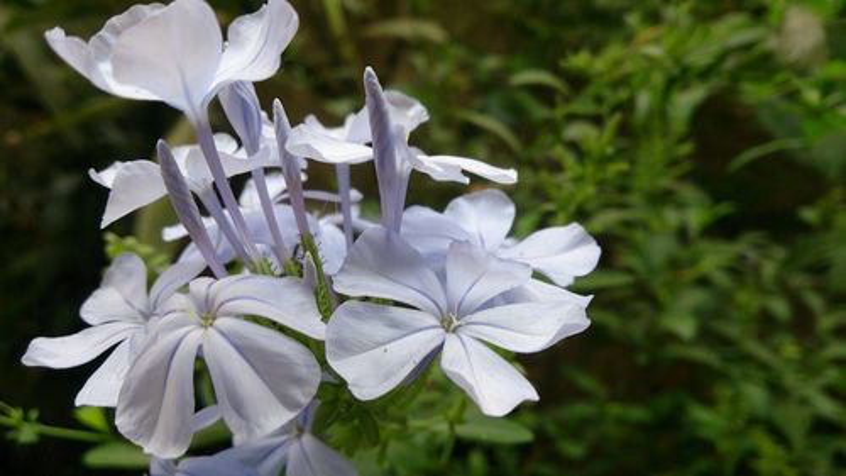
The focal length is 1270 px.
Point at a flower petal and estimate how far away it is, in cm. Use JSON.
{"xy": [161, 390], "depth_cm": 15.3}
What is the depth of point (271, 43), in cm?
16.7
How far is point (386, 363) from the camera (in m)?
0.156
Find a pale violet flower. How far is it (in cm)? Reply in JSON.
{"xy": [439, 322], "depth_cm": 16.5}
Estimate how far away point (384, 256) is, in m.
0.167
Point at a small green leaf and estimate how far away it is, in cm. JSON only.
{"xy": [493, 431], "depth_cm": 21.6}
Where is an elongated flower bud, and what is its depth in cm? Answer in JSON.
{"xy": [186, 207], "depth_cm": 16.8}
